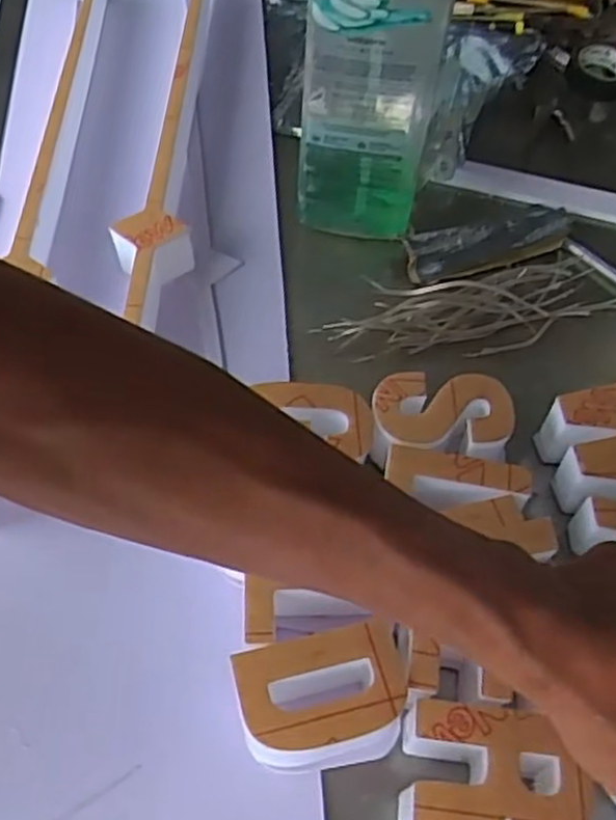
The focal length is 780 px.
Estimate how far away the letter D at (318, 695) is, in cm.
39.9
